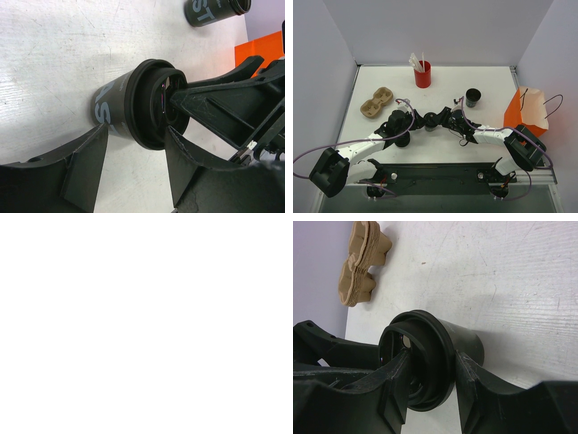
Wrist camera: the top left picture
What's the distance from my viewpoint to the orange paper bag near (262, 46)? ~47.0 cm
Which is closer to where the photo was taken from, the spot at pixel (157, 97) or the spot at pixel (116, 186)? The spot at pixel (157, 97)
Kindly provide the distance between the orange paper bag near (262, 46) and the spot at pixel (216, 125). ~44.1 cm
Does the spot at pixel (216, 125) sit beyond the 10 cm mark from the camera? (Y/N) Y
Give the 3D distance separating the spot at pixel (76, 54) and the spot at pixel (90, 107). ~7.0 cm
